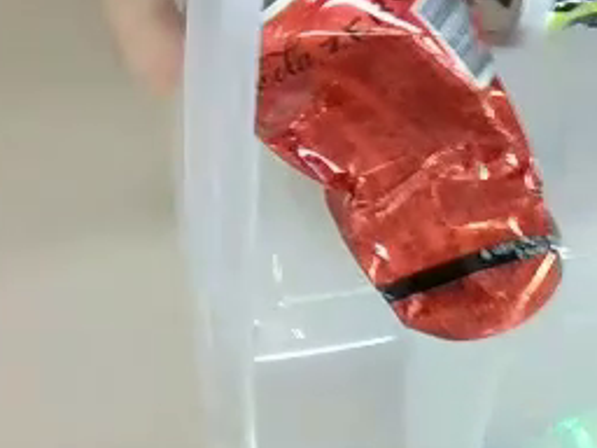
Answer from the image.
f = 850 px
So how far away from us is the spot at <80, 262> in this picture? Its depth is about 0.399 meters.
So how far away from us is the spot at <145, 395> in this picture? Its depth is about 0.454 meters.
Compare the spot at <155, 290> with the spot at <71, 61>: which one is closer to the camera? The spot at <71, 61>, by the look of it.
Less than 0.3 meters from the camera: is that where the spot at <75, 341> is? no
